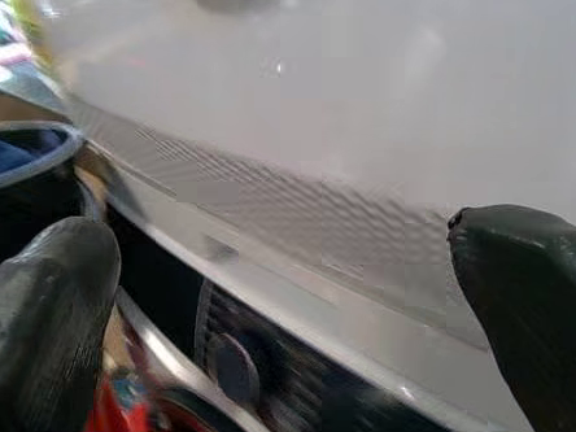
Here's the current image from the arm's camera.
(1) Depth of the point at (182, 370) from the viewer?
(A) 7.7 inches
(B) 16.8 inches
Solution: B
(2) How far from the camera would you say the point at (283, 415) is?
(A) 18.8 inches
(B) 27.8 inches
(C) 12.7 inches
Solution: C
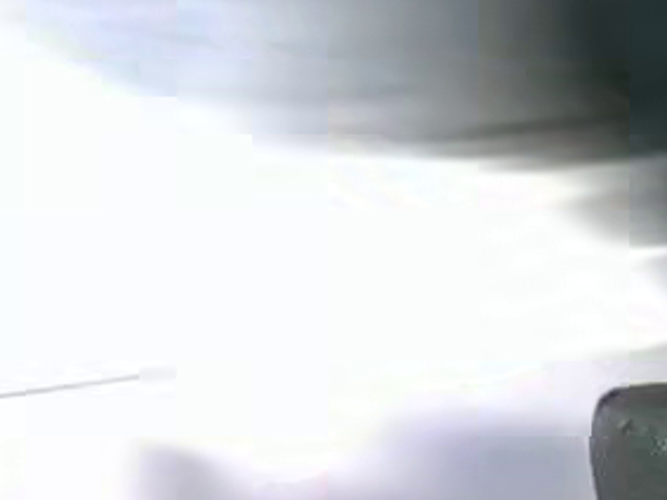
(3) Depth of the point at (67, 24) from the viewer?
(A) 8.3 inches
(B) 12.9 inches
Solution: A
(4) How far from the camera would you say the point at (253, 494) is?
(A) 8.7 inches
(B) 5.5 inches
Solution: A
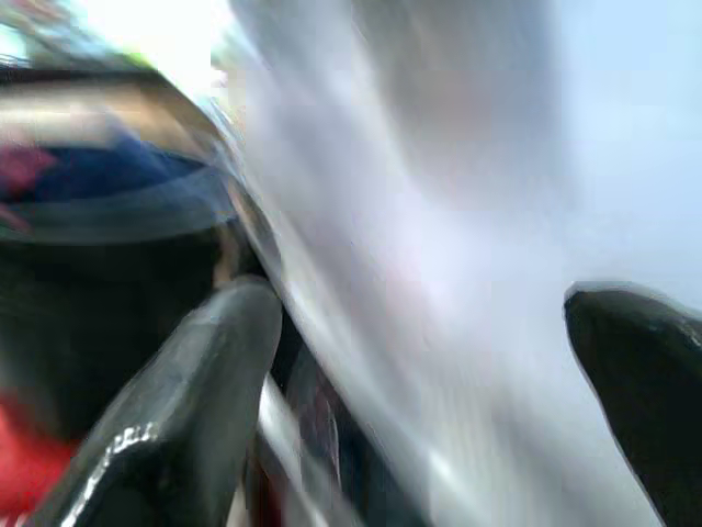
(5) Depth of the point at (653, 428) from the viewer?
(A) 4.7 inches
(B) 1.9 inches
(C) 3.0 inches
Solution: C
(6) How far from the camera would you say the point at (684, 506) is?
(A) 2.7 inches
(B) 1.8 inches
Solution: A
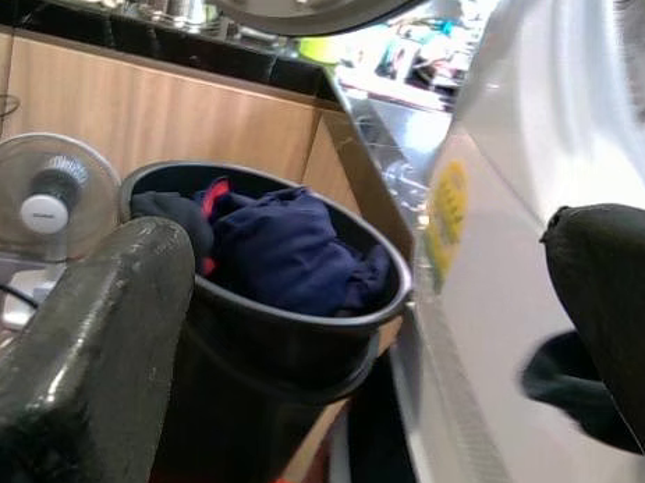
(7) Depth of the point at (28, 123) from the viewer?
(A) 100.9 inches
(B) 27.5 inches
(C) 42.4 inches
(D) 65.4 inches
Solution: C
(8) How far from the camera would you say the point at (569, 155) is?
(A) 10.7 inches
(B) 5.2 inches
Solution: A
